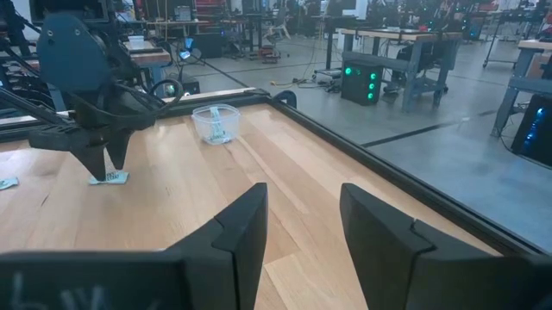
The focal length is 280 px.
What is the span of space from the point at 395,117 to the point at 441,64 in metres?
1.01

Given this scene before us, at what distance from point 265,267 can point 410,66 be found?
3.35m

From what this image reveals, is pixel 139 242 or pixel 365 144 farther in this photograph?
pixel 365 144

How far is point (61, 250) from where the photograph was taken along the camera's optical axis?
12.39 inches

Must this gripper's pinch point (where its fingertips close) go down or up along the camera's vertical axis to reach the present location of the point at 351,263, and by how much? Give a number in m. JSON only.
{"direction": "down", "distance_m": 0.098}

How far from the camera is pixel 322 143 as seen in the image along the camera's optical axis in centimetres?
56.4

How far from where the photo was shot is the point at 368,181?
43.7 centimetres

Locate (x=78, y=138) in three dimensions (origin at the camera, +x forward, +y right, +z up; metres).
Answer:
(0.341, -0.242, 0.018)

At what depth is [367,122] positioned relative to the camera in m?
2.89

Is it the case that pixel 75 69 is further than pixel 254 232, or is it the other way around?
pixel 75 69

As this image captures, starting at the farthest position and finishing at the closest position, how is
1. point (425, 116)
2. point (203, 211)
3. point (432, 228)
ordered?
1. point (425, 116)
2. point (203, 211)
3. point (432, 228)

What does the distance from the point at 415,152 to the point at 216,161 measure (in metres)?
2.20

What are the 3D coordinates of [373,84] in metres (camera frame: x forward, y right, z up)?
(3.298, 1.160, 0.812)

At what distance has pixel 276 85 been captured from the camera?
381.9 centimetres

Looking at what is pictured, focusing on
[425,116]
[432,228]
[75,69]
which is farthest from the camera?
[425,116]

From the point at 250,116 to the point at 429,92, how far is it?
3722 millimetres

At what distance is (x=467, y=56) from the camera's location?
495.0cm

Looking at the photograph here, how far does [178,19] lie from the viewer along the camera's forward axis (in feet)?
12.63

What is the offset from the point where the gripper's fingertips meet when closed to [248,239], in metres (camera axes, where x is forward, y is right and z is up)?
(-0.036, -0.017, -0.004)

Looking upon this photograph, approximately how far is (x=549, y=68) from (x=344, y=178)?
303.1 cm

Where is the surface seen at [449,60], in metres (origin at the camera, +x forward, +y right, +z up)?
(3.273, 2.069, 1.097)

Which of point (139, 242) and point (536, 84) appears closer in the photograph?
point (139, 242)

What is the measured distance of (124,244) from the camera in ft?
1.06

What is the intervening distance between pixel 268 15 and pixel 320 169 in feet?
15.61

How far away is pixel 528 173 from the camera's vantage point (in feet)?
6.53

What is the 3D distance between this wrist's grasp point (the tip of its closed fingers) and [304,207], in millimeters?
278

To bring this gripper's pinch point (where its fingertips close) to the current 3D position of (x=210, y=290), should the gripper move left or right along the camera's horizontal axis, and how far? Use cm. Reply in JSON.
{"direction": "left", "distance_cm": 2.1}
